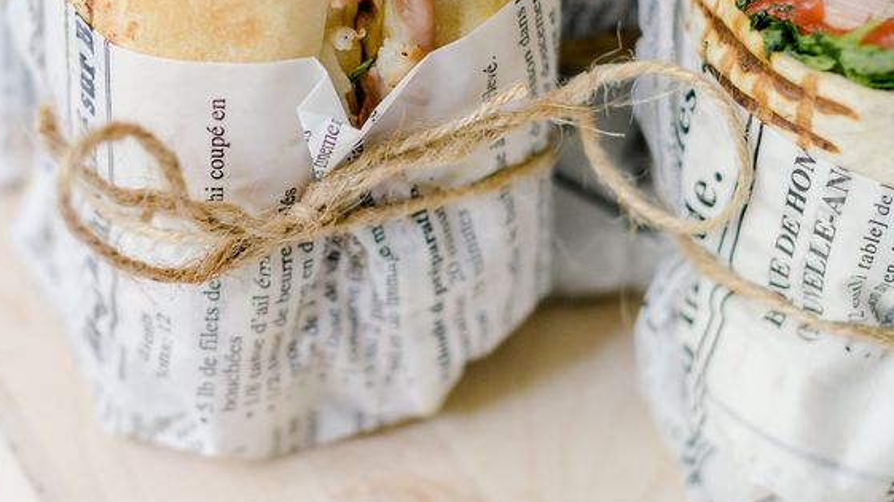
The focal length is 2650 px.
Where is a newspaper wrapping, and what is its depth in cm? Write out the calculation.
Pixel: (298, 295)
Opposite edges: (24, 217), (547, 254)
Apparent size = √((547 − 24)² + (254 − 217)²) = 524 px
Physical size ≈ 8.3 cm
Distance = focal length × physical size / apparent size = 2650 × 8.3 / 524 = 42.0 cm
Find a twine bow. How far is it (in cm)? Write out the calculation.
Pixel: (356, 177)
Opposite edges: (66, 220), (741, 131)
Apparent size = √((741 − 66)² + (220 − 131)²) = 681 px
Physical size ≈ 10.2 cm
Distance = focal length × physical size / apparent size = 2650 × 10.2 / 681 = 39.7 cm
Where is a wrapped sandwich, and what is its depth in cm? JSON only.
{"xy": [289, 34], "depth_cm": 38.6}
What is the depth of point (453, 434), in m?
0.442
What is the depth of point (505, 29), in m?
0.403
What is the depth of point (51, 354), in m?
0.454
